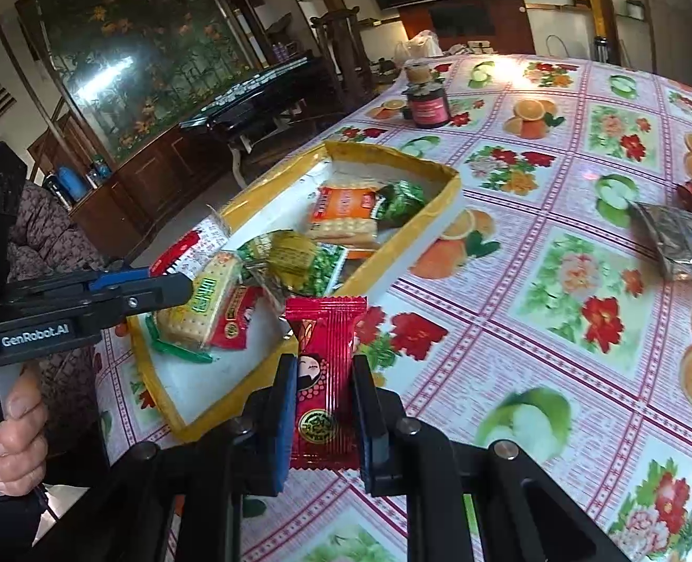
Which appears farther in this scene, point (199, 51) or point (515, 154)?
point (199, 51)

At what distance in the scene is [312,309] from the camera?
130 mm

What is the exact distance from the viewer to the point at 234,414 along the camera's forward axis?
176 mm

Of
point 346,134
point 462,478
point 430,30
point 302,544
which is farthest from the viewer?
point 430,30

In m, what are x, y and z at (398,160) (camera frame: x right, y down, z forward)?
(0.053, -0.118, 0.301)

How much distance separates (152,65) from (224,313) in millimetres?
3125

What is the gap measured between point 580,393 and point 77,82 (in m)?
3.32

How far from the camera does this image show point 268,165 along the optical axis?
1488 millimetres

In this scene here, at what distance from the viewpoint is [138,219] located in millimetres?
2399

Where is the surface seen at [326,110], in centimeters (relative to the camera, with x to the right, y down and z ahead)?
(-9.5, -91.4, 156.0)

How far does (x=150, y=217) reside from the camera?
2.48 metres

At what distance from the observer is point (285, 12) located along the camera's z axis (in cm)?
245.1

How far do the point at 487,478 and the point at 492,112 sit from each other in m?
0.45

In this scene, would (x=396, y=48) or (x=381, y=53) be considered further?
(x=381, y=53)

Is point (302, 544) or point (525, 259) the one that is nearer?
point (302, 544)

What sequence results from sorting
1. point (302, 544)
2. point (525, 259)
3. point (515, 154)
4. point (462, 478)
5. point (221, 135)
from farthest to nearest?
point (221, 135) → point (515, 154) → point (525, 259) → point (302, 544) → point (462, 478)

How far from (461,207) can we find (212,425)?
0.26 meters

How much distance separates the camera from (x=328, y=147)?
13.99 inches

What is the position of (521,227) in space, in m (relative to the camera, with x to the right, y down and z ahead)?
(0.142, -0.043, 0.232)

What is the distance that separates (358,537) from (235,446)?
0.368 feet

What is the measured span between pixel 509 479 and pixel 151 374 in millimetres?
243

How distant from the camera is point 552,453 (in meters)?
0.12

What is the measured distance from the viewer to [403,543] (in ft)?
0.39
